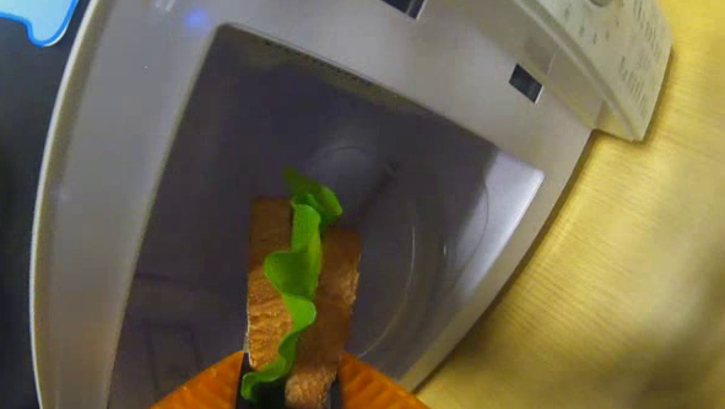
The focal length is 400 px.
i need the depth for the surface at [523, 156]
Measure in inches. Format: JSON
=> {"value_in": 7.0}
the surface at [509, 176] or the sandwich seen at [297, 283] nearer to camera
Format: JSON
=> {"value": "sandwich seen at [297, 283]"}
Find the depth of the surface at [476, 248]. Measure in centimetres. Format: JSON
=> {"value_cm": 22.0}
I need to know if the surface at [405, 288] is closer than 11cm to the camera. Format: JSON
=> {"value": false}
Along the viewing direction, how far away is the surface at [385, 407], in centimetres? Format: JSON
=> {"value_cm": 9.9}
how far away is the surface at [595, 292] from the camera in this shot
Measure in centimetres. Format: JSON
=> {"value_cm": 19.7}
